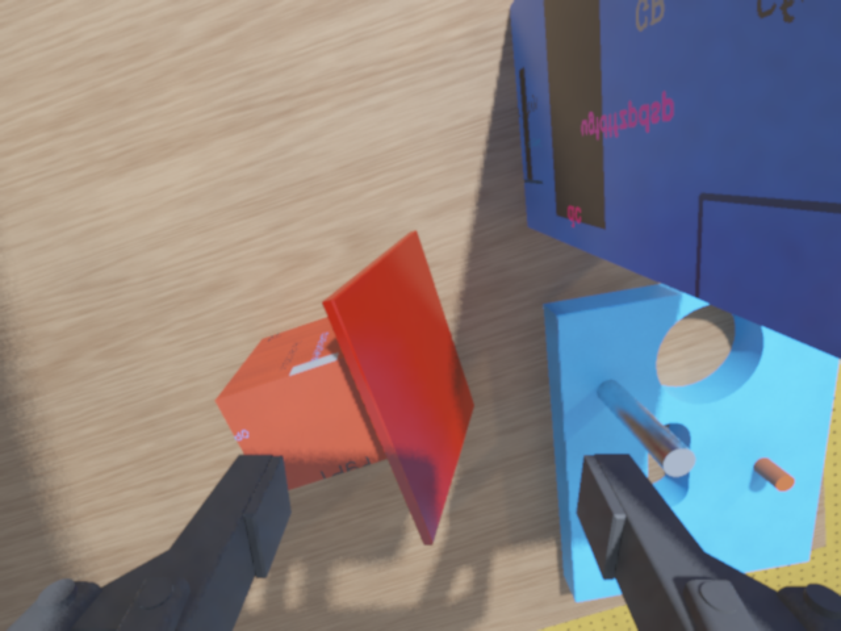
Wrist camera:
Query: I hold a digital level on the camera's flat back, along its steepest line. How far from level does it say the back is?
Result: 18°
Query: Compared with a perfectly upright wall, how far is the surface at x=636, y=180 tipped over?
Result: 0°
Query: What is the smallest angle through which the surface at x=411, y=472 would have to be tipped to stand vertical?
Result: 22°
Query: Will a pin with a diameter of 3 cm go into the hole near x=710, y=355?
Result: yes
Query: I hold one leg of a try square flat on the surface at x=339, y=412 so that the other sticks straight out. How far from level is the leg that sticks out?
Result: 90°
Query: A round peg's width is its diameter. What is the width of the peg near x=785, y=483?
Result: 1 cm
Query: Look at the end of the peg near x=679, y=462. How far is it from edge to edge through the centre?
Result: 1 cm
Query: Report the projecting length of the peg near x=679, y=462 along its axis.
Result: 5 cm
